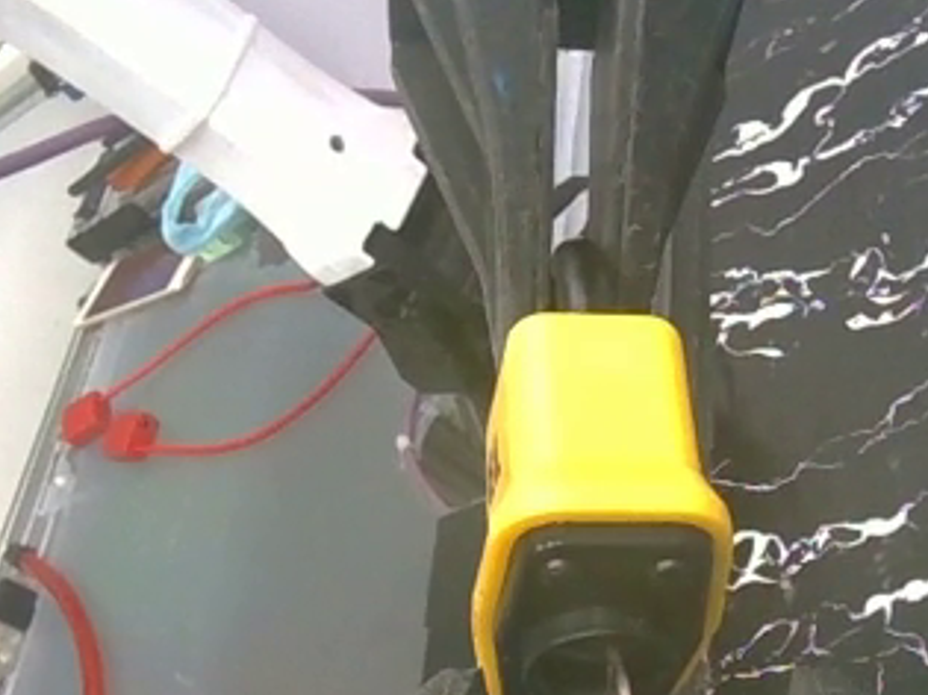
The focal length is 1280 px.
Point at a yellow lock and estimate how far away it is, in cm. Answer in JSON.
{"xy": [602, 566], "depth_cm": 14.7}
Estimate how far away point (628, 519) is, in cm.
14.3
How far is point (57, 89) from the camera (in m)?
1.33
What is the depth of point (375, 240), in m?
0.51
